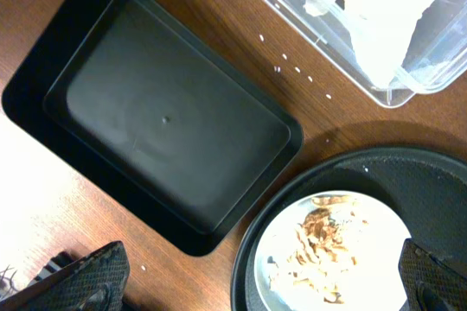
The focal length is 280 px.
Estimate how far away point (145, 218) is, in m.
0.314
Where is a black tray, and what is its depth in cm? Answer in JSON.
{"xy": [124, 94], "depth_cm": 32.2}
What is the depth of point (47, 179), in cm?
33.6
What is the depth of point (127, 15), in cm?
30.9
